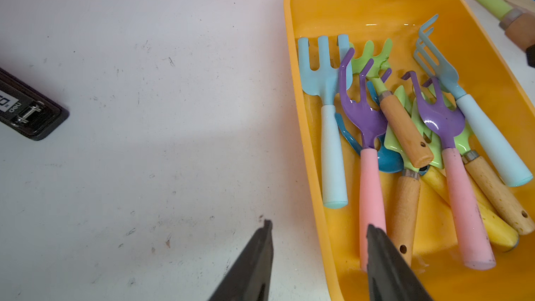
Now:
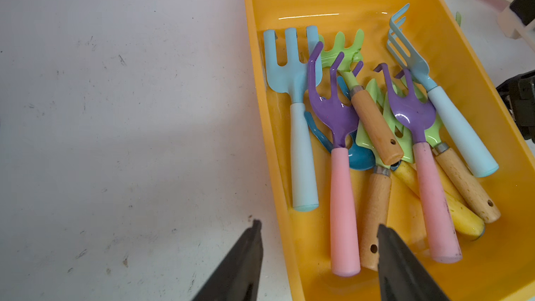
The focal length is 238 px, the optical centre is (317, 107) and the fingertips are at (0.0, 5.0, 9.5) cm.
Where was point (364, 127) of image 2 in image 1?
[392, 130]
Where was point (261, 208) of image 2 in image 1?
[291, 203]
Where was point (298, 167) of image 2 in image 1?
[328, 165]
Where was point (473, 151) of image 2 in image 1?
[504, 160]
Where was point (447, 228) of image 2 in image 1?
[479, 233]
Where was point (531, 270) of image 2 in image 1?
out of view
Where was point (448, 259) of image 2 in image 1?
[481, 265]
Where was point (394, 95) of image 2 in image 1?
[423, 101]
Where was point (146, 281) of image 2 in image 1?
[186, 262]
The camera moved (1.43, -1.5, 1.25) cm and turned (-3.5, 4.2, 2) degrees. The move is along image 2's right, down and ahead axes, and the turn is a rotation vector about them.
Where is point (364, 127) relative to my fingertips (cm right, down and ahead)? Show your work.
Same point in image 1: (392, 130)
Lens distortion: small
With the camera's turn undone = (392, 130) rotated by (3.5, -4.2, -2) degrees = (373, 113)
Disparity in y = 113 - 127 = -14 px
Pixels from centre = 113 - 107 = 6 px
Depth = (focal length * move down - pixels from centre * move ahead) / disparity = (238 * (-1.5) - 6 * 1.25) / (-14) = (-357 - 7.5) / (-14) = -364.5 / (-14) = 26.0 cm
Right of the camera ~ 5.1 cm
Down from the camera ~ 2.0 cm
Offset = (right, down, depth) - fingertips = (5.1, 2.0, 26.0) - (0.0, 5.0, 9.5) = (5.1, -3.0, 16.5) cm
Would the fingertips close on that exact spot? no
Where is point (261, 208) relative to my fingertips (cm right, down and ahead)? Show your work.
Same point in image 1: (291, 203)
Lens distortion: small
With the camera's turn undone = (291, 203) rotated by (3.5, -4.2, -2) degrees = (277, 188)
Disparity in y = 188 - 208 = -20 px
Pixels from centre = 188 - 107 = 81 px
Depth = (focal length * move down - pixels from centre * move ahead) / disparity = (238 * (-1.5) - 81 * 1.25) / (-20) = (-357 - 101.25) / (-20) = -458.25 / (-20) = 22.9 cm
Right of the camera ~ -5.4 cm
Down from the camera ~ 9.2 cm
Offset = (right, down, depth) - fingertips = (-5.4, 9.2, 22.9) - (0.0, 5.0, 9.5) = (-5.4, 4.2, 13.4) cm
Would the fingertips close on that exact spot? no
